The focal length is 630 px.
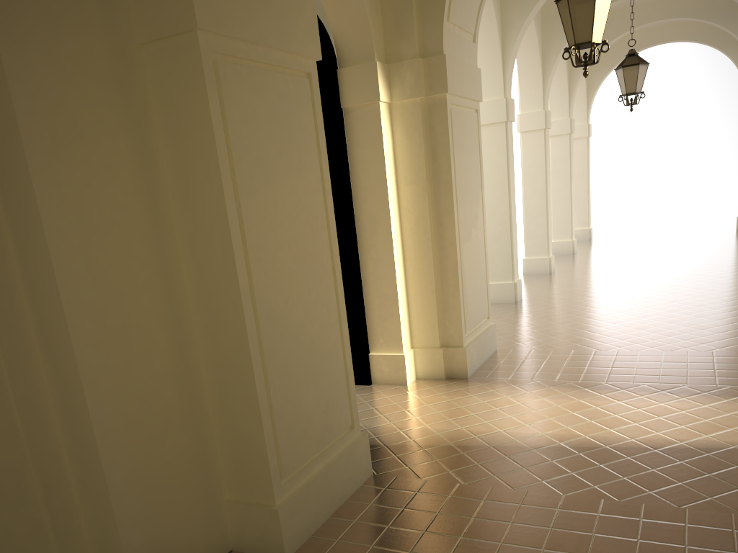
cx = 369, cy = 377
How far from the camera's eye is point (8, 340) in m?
3.54

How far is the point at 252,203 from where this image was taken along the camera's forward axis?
4.27 m

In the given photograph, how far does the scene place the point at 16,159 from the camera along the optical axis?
3319mm

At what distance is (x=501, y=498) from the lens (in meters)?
5.23

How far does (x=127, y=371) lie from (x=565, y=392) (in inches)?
208

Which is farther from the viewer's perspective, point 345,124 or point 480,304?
point 480,304

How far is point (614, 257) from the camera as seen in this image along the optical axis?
18.1 metres

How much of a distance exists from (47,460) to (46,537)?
18.8 inches

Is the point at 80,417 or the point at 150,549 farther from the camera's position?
the point at 150,549

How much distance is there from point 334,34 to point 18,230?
17.6 feet

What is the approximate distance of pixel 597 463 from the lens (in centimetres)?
566

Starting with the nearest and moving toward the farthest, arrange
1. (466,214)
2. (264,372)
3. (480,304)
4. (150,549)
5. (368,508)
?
1. (150,549)
2. (264,372)
3. (368,508)
4. (466,214)
5. (480,304)

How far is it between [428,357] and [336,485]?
3.63 m

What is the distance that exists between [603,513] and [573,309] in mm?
7751

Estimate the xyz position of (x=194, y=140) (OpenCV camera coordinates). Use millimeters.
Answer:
(-1098, -1497, 3983)

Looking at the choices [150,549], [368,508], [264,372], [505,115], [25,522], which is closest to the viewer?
[25,522]

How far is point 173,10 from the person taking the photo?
3.73m

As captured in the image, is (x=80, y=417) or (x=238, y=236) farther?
(x=238, y=236)

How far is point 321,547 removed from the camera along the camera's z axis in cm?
480

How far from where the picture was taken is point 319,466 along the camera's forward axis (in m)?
5.17

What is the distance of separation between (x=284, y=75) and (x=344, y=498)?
11.1ft

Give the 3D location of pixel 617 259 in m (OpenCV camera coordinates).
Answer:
(6.93, -3.28, 17.61)

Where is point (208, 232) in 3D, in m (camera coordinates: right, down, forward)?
(-1.05, -0.95, 4.15)
